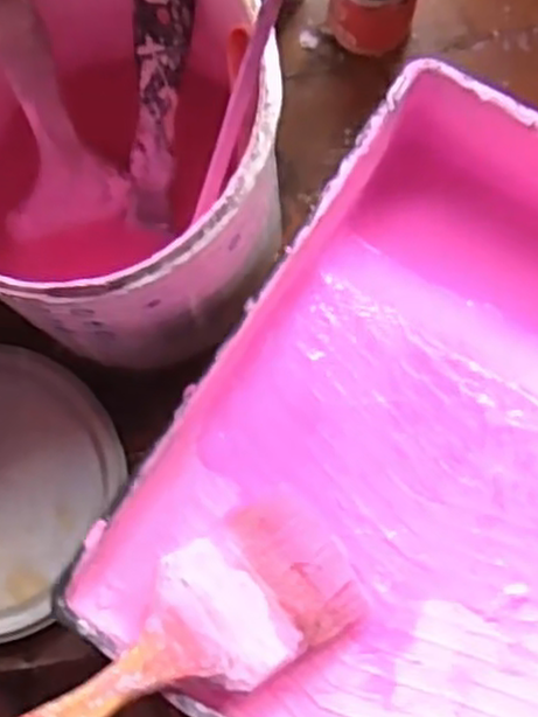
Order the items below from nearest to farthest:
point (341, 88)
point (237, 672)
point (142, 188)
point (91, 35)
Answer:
point (237, 672), point (91, 35), point (142, 188), point (341, 88)

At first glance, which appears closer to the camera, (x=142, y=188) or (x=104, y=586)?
(x=104, y=586)

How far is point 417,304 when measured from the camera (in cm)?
51.3

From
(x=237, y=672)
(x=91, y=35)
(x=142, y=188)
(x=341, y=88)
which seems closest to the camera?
(x=237, y=672)

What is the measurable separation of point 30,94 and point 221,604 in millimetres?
273

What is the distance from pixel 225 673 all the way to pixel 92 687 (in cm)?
6.2

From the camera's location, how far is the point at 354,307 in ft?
1.64

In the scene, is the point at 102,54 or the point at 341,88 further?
the point at 341,88

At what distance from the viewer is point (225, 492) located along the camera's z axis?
1.502 feet

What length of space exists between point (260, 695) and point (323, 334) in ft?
0.64

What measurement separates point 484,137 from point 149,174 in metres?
0.19

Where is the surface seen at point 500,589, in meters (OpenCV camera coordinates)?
(0.119, 0.119, 0.451)

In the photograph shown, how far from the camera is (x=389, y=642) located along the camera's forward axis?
435 millimetres

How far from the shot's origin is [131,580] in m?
0.44

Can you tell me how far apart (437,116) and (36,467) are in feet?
1.02

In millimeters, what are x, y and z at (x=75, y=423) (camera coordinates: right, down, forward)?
(-119, 40, 528)

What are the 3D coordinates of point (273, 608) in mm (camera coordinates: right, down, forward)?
(2, 120, 412)

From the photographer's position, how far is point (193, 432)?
18.31 inches

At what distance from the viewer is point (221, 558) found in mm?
421

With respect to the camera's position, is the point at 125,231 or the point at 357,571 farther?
the point at 125,231

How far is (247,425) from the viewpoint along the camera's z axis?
47.3 cm

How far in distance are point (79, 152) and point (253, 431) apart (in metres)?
0.18

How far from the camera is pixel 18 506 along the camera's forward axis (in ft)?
1.70
